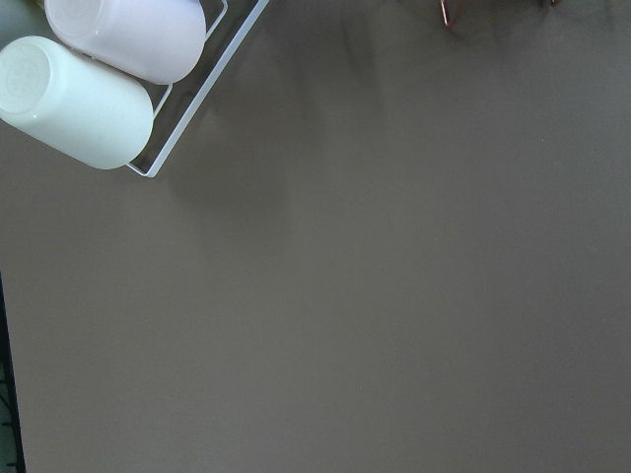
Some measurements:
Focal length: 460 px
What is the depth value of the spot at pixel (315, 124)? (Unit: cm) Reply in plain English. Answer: The camera is separated from the spot at pixel (315, 124) by 41.7 centimeters.
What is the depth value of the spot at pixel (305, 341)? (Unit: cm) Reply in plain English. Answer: The camera is separated from the spot at pixel (305, 341) by 42.0 centimeters.
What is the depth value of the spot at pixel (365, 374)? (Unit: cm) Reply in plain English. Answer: The camera is separated from the spot at pixel (365, 374) by 41.3 centimeters.
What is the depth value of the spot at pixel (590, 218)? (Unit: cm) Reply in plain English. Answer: The camera is separated from the spot at pixel (590, 218) by 38.9 centimeters.
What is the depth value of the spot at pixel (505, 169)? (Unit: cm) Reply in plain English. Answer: The camera is separated from the spot at pixel (505, 169) by 39.7 centimeters.
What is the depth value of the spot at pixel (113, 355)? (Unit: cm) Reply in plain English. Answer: The camera is separated from the spot at pixel (113, 355) by 44.3 centimeters.
